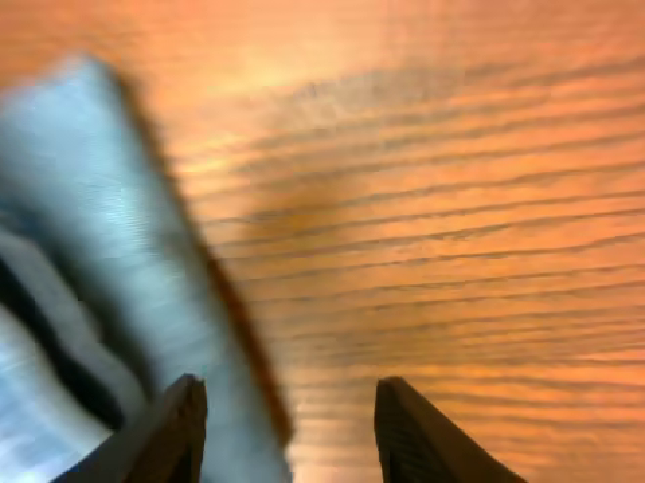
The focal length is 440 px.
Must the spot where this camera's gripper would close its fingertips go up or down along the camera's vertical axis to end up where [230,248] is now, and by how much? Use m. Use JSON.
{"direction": "up", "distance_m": 0.031}

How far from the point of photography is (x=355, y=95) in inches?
6.57

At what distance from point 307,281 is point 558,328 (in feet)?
0.347

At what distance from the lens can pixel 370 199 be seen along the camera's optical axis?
0.174m

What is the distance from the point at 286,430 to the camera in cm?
18.8

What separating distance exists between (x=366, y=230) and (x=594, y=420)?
13.0cm

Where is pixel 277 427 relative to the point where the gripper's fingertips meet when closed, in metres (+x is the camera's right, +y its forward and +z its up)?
(-0.012, 0.093, -0.046)

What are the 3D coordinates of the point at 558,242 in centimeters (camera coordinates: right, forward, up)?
(9.4, 18.1, 0.0)

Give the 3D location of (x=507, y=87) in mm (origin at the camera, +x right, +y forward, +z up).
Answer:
(70, 170, 58)

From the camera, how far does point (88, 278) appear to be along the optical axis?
0.171m

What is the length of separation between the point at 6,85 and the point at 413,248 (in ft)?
0.563

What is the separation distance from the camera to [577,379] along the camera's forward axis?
19.1 cm

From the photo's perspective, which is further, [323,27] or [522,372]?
[522,372]

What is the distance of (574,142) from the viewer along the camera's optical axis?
0.175 metres

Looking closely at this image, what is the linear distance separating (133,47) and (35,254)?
3.56 inches

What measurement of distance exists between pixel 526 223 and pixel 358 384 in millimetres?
95

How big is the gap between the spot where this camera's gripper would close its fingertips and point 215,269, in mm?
91

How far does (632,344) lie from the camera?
190mm

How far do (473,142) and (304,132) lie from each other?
0.065 metres

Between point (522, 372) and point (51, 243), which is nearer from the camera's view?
point (51, 243)

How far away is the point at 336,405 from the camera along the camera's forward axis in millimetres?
187

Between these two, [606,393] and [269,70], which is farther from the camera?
[606,393]

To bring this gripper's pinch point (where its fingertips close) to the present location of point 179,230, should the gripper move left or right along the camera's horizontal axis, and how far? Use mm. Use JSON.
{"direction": "left", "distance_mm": 50}

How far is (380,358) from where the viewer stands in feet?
0.606

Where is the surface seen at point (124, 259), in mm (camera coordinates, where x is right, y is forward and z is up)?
(-80, 170, -7)
